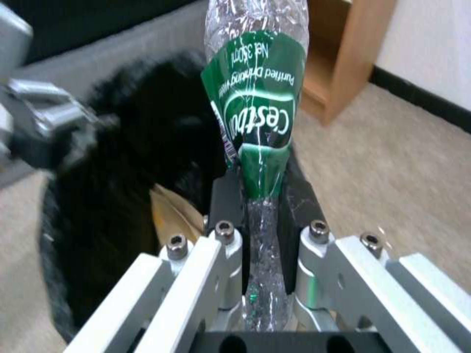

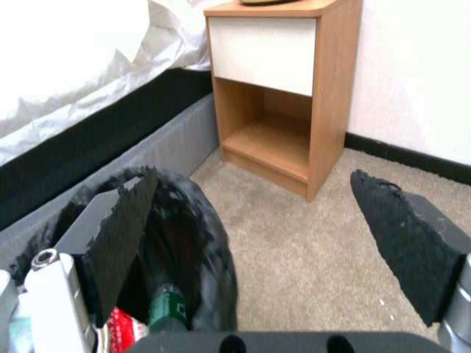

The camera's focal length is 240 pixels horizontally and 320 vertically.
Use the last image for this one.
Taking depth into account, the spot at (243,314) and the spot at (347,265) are 0.291 metres apart.
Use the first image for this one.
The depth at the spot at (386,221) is 0.575 metres.
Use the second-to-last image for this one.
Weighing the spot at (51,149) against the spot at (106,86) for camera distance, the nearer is the spot at (51,149).
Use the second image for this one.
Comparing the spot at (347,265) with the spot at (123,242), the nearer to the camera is the spot at (123,242).
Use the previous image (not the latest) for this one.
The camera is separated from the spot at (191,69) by 0.286 metres.
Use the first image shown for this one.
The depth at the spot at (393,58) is 0.830 metres.
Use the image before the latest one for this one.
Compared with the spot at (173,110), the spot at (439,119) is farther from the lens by 0.478 metres.
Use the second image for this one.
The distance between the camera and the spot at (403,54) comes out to 0.735 metres.
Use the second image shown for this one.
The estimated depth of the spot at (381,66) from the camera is 0.785 metres.
